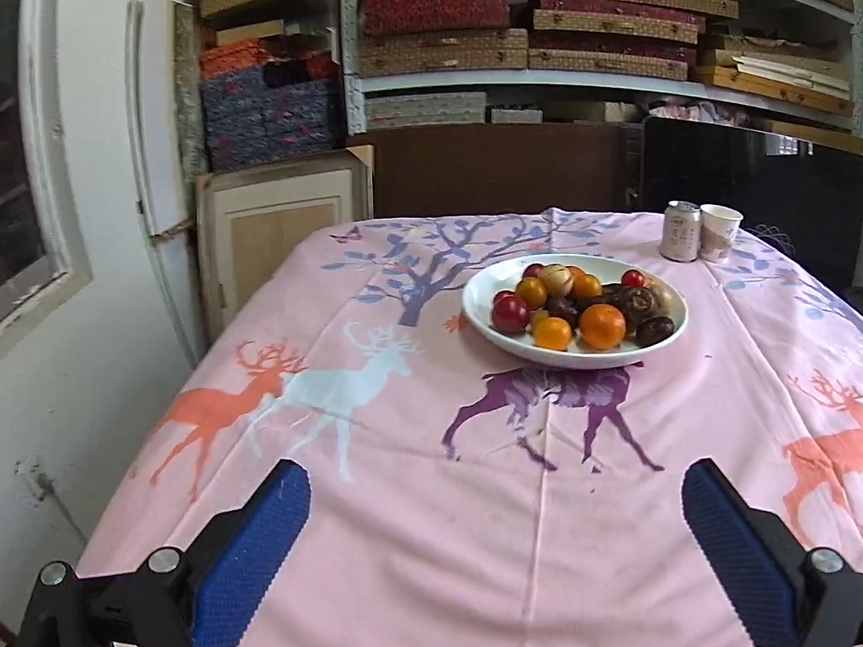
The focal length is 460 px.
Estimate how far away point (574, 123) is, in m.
1.324
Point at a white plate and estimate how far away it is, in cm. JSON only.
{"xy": [499, 275], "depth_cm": 57.5}
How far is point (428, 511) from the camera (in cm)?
30.0
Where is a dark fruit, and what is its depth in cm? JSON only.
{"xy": [511, 313], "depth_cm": 47.2}
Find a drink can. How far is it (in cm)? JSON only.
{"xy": [680, 222], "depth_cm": 66.8}
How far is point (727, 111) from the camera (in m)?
1.352
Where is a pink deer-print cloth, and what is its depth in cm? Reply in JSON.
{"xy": [494, 617], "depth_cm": 22.4}
